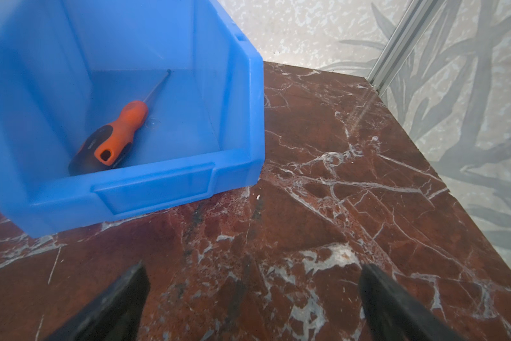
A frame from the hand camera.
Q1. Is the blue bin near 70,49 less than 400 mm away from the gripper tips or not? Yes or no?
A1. yes

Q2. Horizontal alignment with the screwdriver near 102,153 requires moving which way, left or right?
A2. left

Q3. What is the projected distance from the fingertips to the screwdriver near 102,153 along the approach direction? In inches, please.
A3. 3.5 in

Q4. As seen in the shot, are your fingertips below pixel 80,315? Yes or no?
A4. no

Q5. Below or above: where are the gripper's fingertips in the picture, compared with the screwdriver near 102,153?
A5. below

